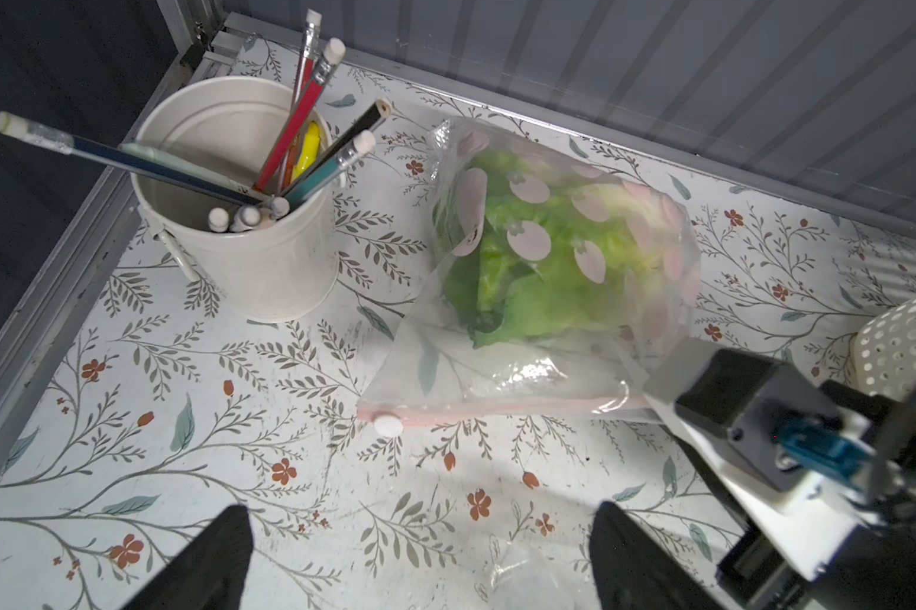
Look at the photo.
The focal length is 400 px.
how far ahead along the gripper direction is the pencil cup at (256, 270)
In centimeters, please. Around 13.6 centimeters forward.
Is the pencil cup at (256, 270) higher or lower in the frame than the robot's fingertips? The pencil cup at (256, 270) is higher in the frame.
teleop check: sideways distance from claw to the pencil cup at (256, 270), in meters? Looks like 0.088 meters to the left.
